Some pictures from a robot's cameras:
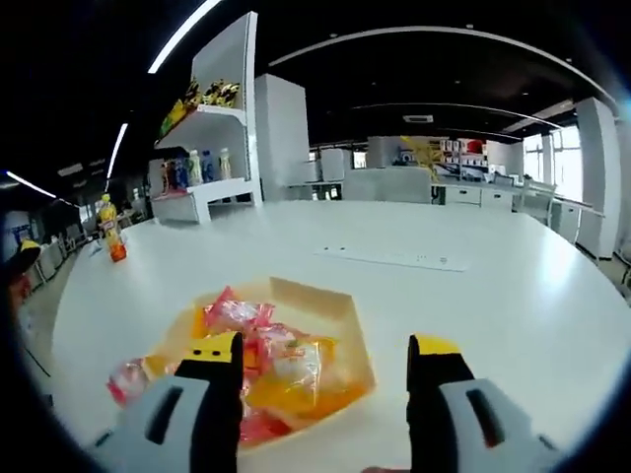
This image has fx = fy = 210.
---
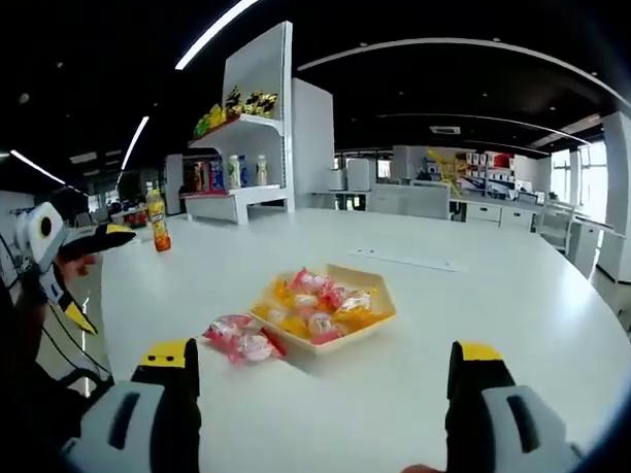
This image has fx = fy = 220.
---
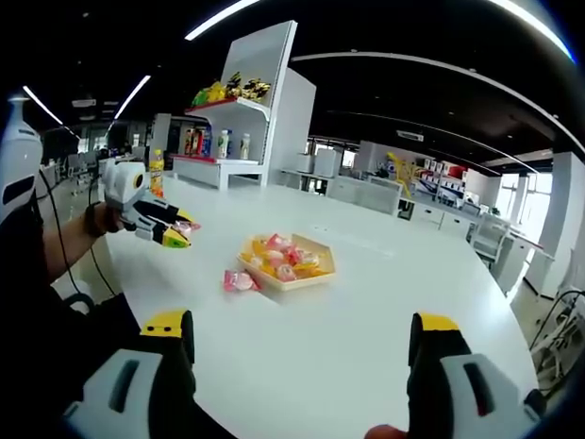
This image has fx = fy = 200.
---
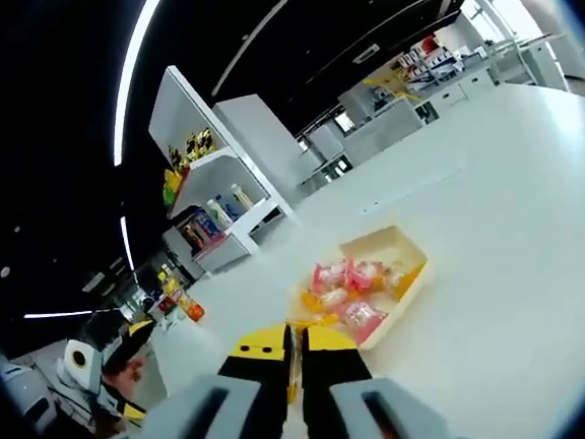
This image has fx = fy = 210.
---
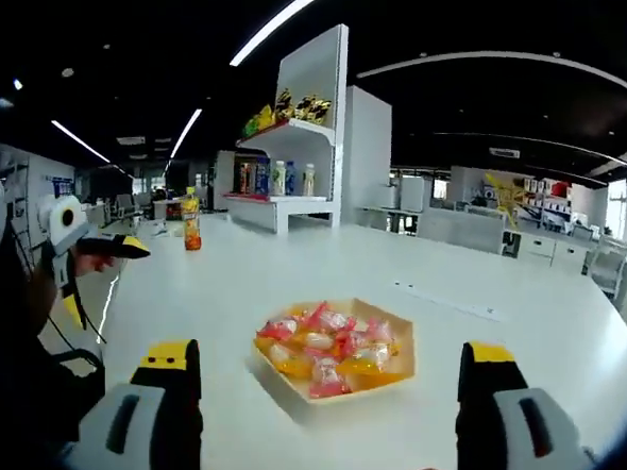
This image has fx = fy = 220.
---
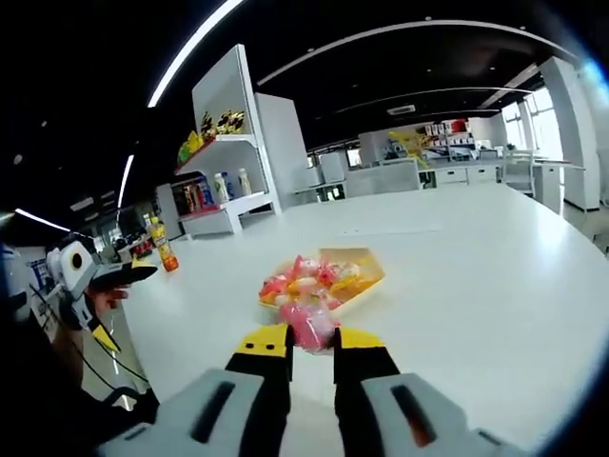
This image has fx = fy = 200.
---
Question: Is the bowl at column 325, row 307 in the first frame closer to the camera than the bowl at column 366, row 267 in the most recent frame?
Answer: Yes

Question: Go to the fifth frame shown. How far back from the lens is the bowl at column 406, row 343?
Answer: About 24.7 cm

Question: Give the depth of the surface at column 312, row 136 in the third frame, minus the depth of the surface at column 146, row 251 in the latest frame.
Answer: 496.9 cm

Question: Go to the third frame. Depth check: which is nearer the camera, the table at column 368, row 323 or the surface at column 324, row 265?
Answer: The table at column 368, row 323

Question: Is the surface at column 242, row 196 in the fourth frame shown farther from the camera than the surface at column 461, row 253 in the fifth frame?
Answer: Yes

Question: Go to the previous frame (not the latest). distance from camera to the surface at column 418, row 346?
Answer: About 27.1 cm

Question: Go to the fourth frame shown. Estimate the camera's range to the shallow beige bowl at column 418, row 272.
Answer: About 18.0 cm

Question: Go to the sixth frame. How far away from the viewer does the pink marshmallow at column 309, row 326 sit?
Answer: About 9.6 cm

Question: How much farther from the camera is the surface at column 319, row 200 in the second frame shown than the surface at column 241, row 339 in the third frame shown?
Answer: 296.9 cm

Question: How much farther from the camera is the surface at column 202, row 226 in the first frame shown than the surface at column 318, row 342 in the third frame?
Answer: 48.1 cm

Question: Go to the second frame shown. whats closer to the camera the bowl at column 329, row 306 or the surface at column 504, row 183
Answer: The bowl at column 329, row 306

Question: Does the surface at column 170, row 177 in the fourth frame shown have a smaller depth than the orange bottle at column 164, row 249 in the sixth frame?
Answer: No

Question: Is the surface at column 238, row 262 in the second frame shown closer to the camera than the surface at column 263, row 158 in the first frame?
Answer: Yes

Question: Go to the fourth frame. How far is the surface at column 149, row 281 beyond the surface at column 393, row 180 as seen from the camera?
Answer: About 506.5 cm

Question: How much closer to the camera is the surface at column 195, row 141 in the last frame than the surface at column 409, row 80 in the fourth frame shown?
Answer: 426.3 cm

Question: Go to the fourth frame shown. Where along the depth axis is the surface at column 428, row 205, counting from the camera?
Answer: About 31.6 cm

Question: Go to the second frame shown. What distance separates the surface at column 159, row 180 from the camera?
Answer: About 530.6 cm

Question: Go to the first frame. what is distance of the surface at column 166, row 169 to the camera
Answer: About 100.6 cm

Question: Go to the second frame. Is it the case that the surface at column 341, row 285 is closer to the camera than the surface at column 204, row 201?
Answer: Yes

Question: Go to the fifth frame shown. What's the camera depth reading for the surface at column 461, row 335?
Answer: About 27.7 cm

